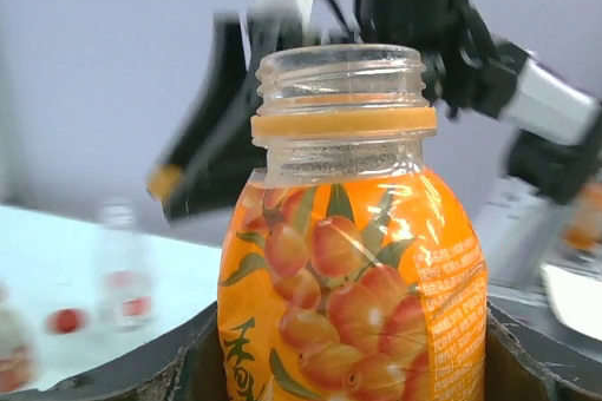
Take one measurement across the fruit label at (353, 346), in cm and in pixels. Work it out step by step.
Real span ≈ 5.6 cm
Endpoints: (222, 346), (483, 346)
Span in pixels = 483 - 222 = 261 px
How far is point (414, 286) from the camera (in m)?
0.088
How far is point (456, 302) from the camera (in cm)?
9.3
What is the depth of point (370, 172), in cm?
9.4
